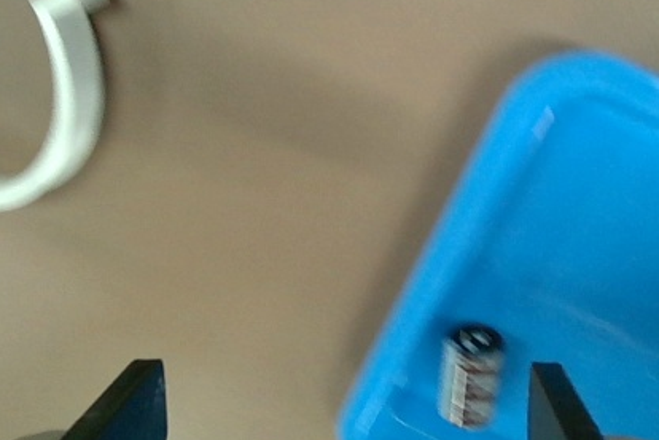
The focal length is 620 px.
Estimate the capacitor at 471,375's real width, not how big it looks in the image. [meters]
Approx. 0.029 meters

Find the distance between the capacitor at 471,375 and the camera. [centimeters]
Approx. 30.6 centimeters

